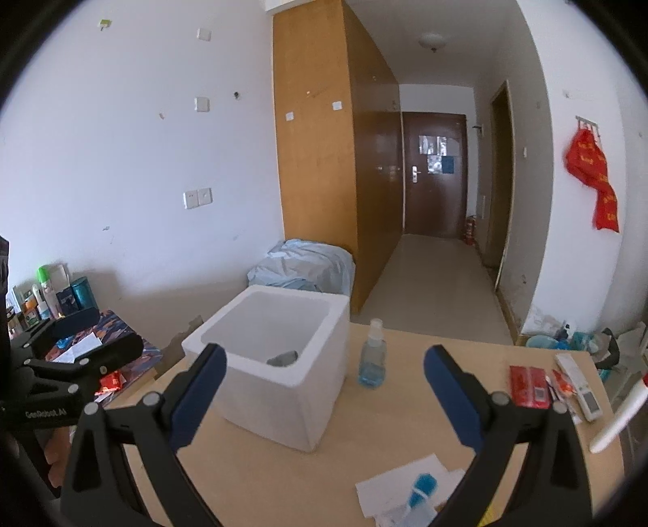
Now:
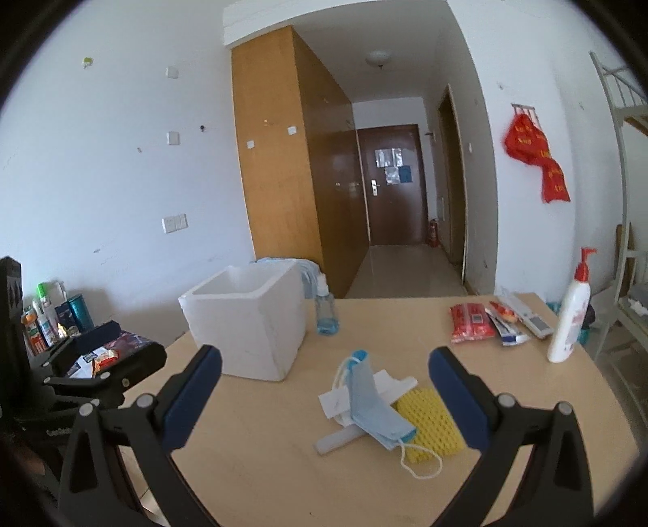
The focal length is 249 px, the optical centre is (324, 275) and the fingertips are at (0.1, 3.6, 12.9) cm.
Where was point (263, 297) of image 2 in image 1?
[305, 382]
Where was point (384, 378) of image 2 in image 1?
[434, 465]
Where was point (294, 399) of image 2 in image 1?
[326, 478]
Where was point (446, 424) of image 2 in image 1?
out of view
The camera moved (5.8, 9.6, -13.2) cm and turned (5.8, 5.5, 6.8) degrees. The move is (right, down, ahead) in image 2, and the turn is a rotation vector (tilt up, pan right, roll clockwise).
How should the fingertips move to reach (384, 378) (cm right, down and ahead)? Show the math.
In image 1: (434, 465)
Lens distortion: too large to triangulate
Depth: about 35.1 cm
Right of the camera: about 9.3 cm
Down from the camera: about 15.8 cm
Offset = (right, down, depth) - fingertips = (9.3, 15.8, 35.1) - (0.1, 3.6, 12.9) = (9.2, 12.2, 22.2) cm
Between the fingers? no
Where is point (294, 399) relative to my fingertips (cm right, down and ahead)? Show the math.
In image 1: (326, 478)
Lens distortion: too large to triangulate
Depth: about 34.3 cm
Right of the camera: about -4.6 cm
Down from the camera: about 18.7 cm
Offset = (right, down, depth) - fingertips = (-4.6, 18.7, 34.3) - (0.1, 3.6, 12.9) = (-4.7, 15.1, 21.4) cm
Between the fingers? no
